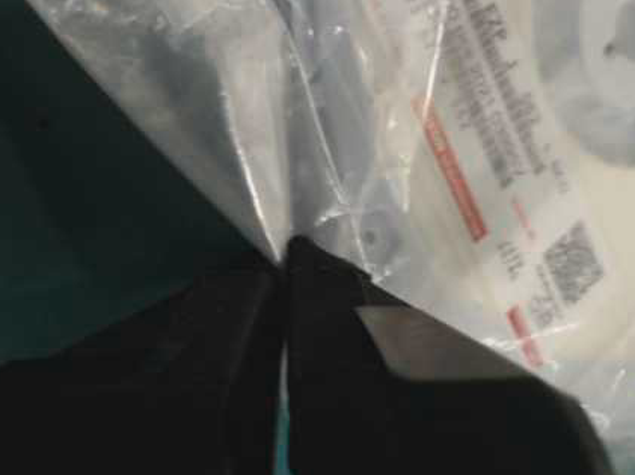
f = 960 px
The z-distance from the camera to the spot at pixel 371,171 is 17 centimetres.
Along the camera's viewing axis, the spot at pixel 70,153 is 14 centimetres out.
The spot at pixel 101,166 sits 15 centimetres from the camera.
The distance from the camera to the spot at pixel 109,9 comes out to 16 centimetres.
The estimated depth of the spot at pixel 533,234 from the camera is 19 centimetres.
